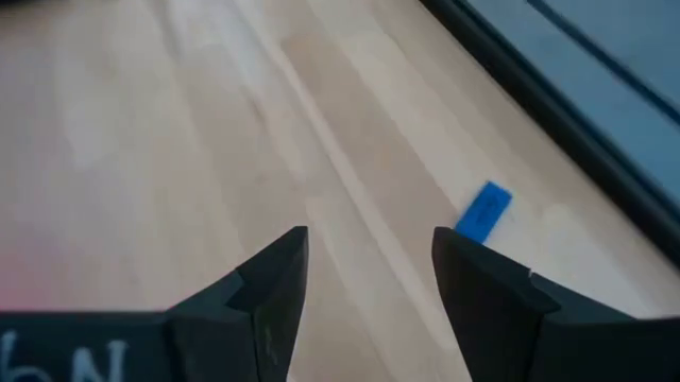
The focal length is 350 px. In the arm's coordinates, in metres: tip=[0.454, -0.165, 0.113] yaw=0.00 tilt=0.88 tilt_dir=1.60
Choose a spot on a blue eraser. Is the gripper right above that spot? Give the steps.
Blue eraser: at (475, 224)
Going straight down, the gripper lands at: (361, 315)
Gap right in the image ≈ 0.080 m
Gap up in the image ≈ 0.057 m
Image right, in the arm's axes = (cos(yaw), sin(yaw)) = (cos(0.00), sin(0.00)) = (1.000, 0.000)
Image up, in the arm's axes = (-sin(yaw), cos(yaw)) = (0.000, 1.000)
Move = gap right × image right + gap up × image up = 0.080 × (1.000, 0.000) + 0.057 × (0.000, 1.000) = (0.080, 0.057) m
New position = tip + move = (0.454, -0.165) + (0.080, 0.057) = (0.534, -0.108) m
Distance to move = √(0.080² + 0.057²) = 0.098 m
Lined up (within 0.02 m)? 0.098 ≥ 0.02, so no
